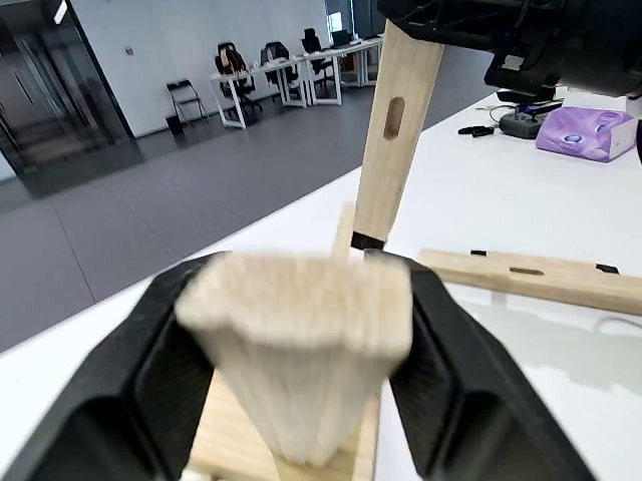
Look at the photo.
When you look at this photo, can you tell me which of the two, point 515,120 or point 360,280, is positioned farther away from the camera that took it?
point 515,120

How far off is point 185,354 from whoever took this picture? Answer in inches. Digits only.
2.5

Range to point 161,304? Answer in inches. Digits only.
2.4

Quick one: depth of point 584,154? Answer in inches. Digits only.
21.9

If you stretched a string from point 161,304 straight to point 314,331, how long would it be? Answer in inches. Digits only.
1.2

From the camera's point of view, is point 314,331 more than 4 in away? Write 1 for yes and 0 for no.
0

